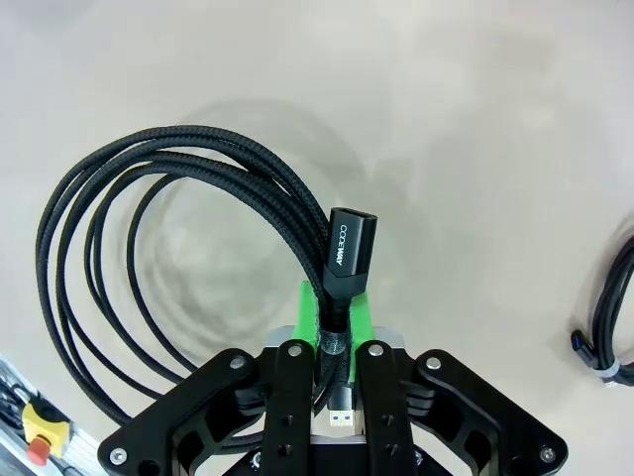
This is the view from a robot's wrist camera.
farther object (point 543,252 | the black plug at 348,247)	point 543,252
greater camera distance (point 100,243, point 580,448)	point 580,448
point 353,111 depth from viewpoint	172 mm
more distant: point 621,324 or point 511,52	point 621,324
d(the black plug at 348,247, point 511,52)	148 mm
